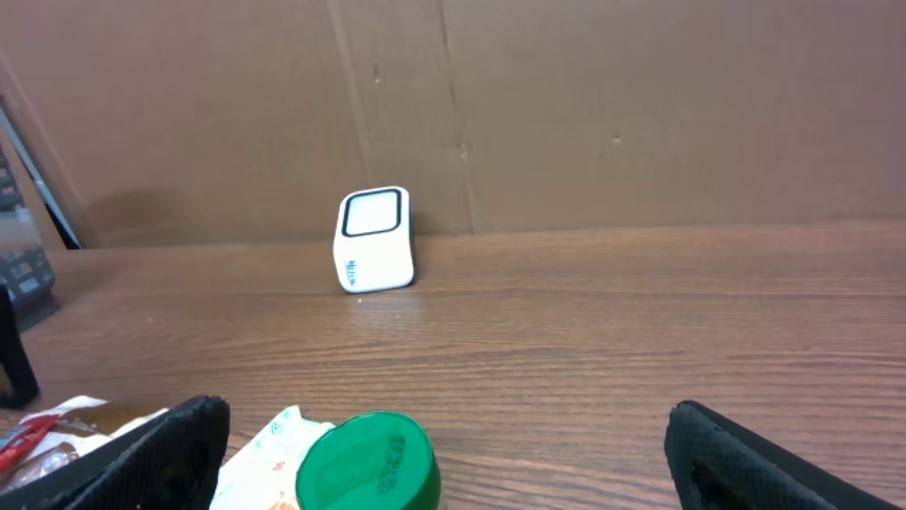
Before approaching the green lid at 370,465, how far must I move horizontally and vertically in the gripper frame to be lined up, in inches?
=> Go 1.5 in left and 4.2 in down.
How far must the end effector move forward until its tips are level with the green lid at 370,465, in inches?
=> Something like 3.2 in.
